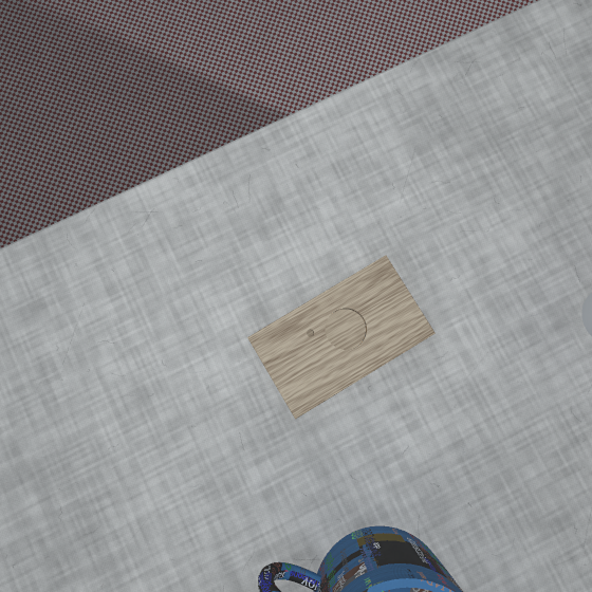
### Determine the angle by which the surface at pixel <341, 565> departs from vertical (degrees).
1

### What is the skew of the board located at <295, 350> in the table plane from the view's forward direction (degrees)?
58

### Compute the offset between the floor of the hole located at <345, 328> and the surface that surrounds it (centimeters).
0.6

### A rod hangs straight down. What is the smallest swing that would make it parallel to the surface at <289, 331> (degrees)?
90

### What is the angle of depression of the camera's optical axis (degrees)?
83

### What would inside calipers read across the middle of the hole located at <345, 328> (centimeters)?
3.0

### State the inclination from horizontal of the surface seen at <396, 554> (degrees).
89

